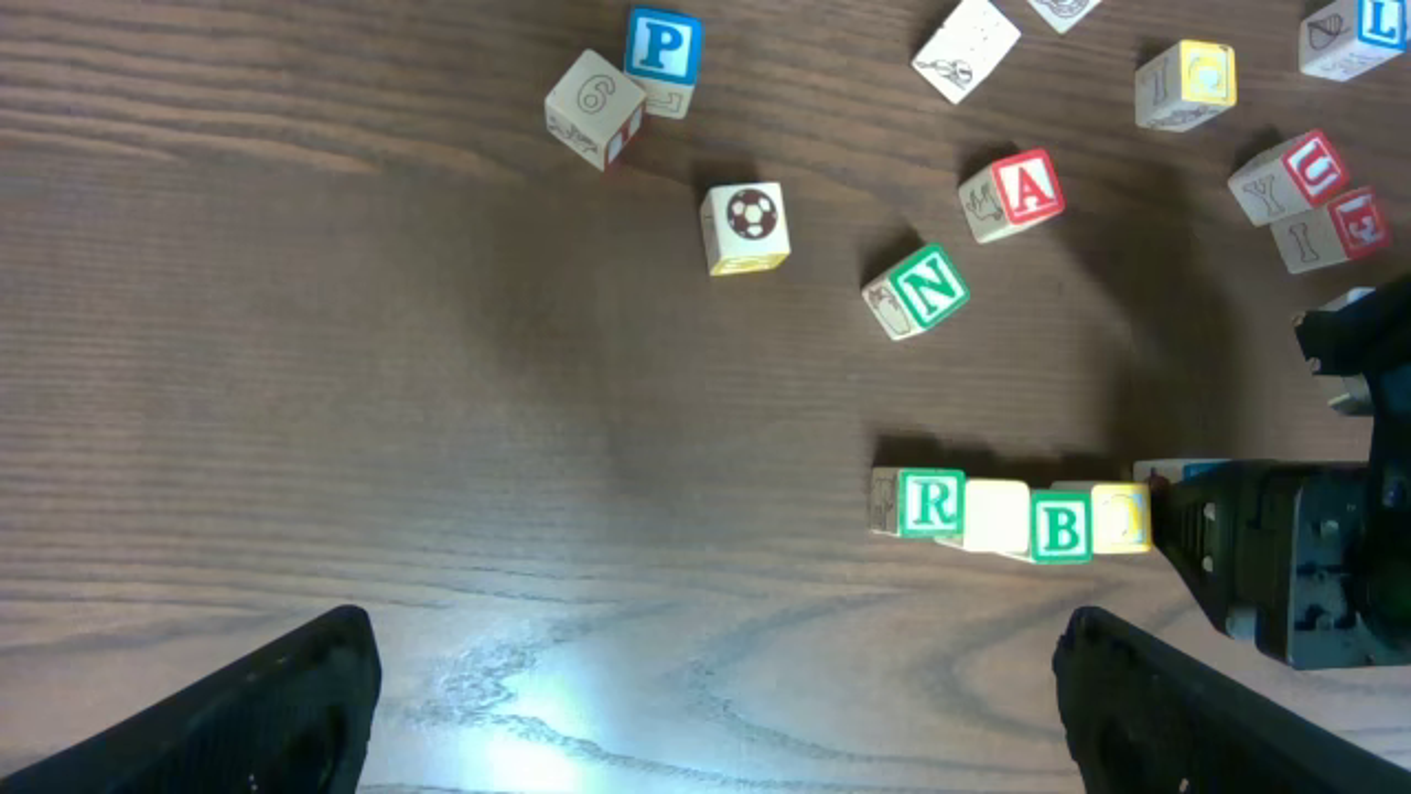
The span of the pale block at column 741, row 210 from edge to edge is 3.4 cm.
The real-world distance between the cube at column 1187, row 84 and the pale block at column 741, row 210 is approximately 22.8 cm.
